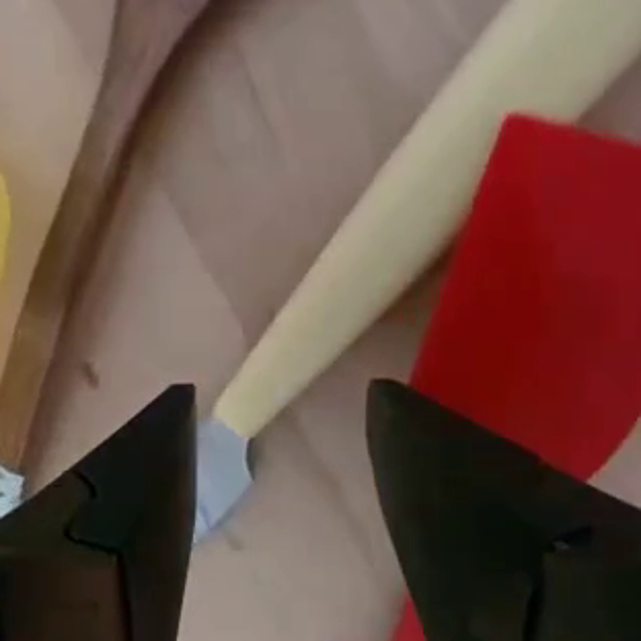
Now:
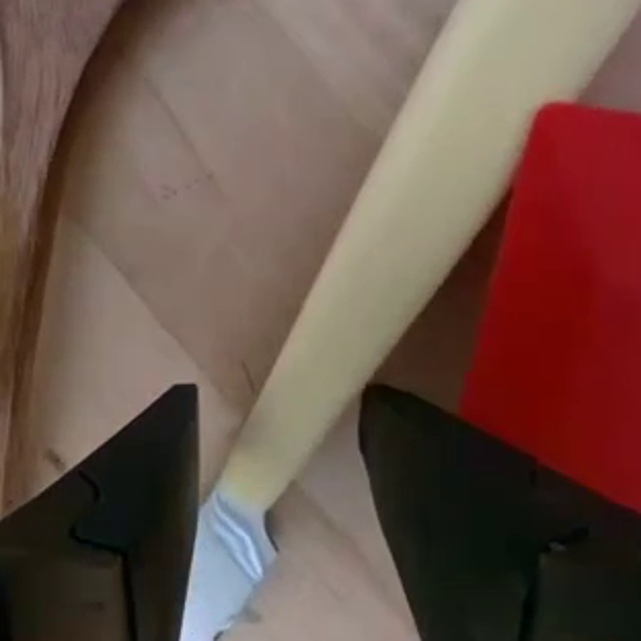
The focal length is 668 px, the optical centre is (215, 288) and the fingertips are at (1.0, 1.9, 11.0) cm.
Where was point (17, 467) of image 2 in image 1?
[56, 371]
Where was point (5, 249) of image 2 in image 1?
[85, 179]
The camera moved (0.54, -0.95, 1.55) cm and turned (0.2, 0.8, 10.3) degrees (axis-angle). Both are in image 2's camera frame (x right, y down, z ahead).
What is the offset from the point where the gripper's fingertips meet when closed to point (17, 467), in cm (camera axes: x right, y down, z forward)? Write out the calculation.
Same point in image 1: (56, 371)
Lens distortion: small
Corrected for the turn = (56, 371) rotated by (-0.2, -0.8, -10.3) degrees = (64, 402)
Shift in y = 402 - 467 = -65 px
Pixels from centre = 402 - 288 = 114 px
Depth = (focal length * move down - pixels from centre * move ahead) / shift = (668 * (-0.95) - 114 * 1.55) / (-65) = (-634.6 - 176.7) / (-65) = -811.3 / (-65) = 12.5 cm
Right of the camera = (x - centre x) * depth / focal length = (17 - 215) * 12.5 / 668 = -3.7 cm
Down from the camera = (y - centre y) * depth / focal length = (467 - 288) * 12.5 / 668 = 3.3 cm
Offset = (right, down, depth) - fingertips = (-3.7, 3.3, 12.5) - (1.0, 1.9, 11.0) = (-4.7, 1.4, 1.5) cm
Would the fingertips close on that exact spot? no
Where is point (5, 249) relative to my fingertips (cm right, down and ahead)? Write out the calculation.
Same point in image 1: (85, 179)
Lens distortion: small
Corrected for the turn = (85, 179) rotated by (-0.2, -0.8, -10.3) degrees = (58, 207)
Shift in x = 58 - 5 = 53 px
Pixels from centre = 58 - 215 = -157 px
Depth = (focal length * move right - pixels from centre * move ahead) / shift = (668 * 0.54 - (-157) * 1.55) / 53 = (360.72 - (-243.35)) / 53 = 604.07 / 53 = 11.4 cm
Right of the camera = (x - centre x) * depth / focal length = (5 - 215) * 11.4 / 668 = -3.6 cm
Down from the camera = (y - centre y) * depth / focal length = (249 - 288) * 11.4 / 668 = -0.7 cm
Offset = (right, down, depth) - fingertips = (-3.6, -0.7, 11.4) - (1.0, 1.9, 11.0) = (-4.6, -2.6, 0.4) cm
Would the fingertips close on that exact spot? no
